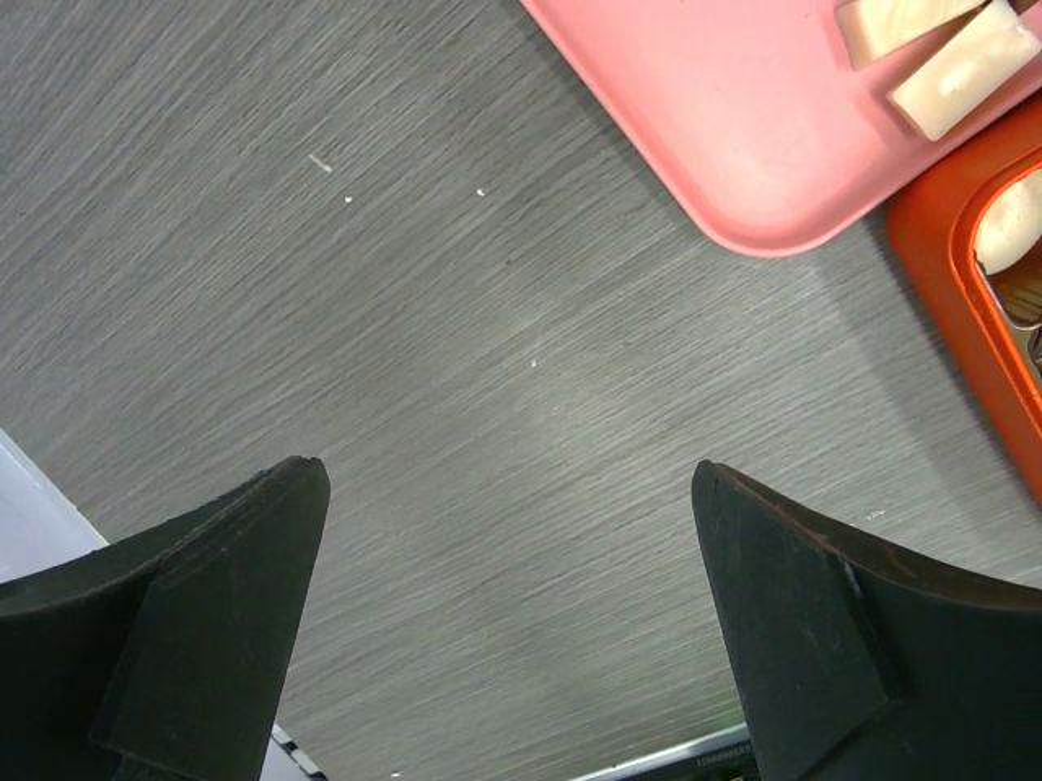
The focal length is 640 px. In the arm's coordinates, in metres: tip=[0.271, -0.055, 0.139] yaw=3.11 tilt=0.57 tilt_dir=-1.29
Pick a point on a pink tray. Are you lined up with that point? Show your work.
Pink tray: at (775, 142)
Going straight down, the gripper lands at: (569, 340)
Error right in the picture: about 0.072 m
Error up in the picture: about 0.077 m
Picture right, in the arm's axes = (cos(yaw), sin(yaw)) = (cos(3.11), sin(3.11)) = (-1.000, 0.032)
Picture up, in the arm's axes = (-sin(yaw), cos(yaw)) = (-0.032, -1.000)
Move = error right * picture right + error up * picture up = 0.072 * (-1.000, 0.032) + 0.077 * (-0.032, -1.000) = (-0.074, -0.075) m
New position = tip + move = (0.271, -0.055) + (-0.074, -0.075) = (0.197, -0.130) m
Distance to move = sqrt((-0.074)^2 + (-0.075)^2) = 0.105 m
Lined up (within 0.02 m)? 0.105 >= 0.02, so no
